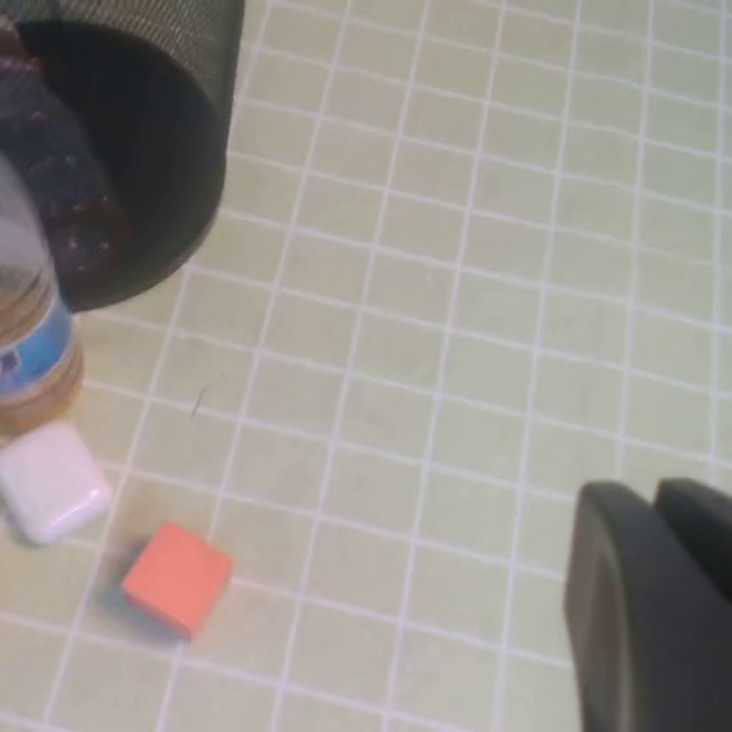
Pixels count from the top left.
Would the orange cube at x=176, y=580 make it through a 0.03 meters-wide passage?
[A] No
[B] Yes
A
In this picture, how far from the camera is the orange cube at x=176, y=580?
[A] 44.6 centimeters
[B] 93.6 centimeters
A
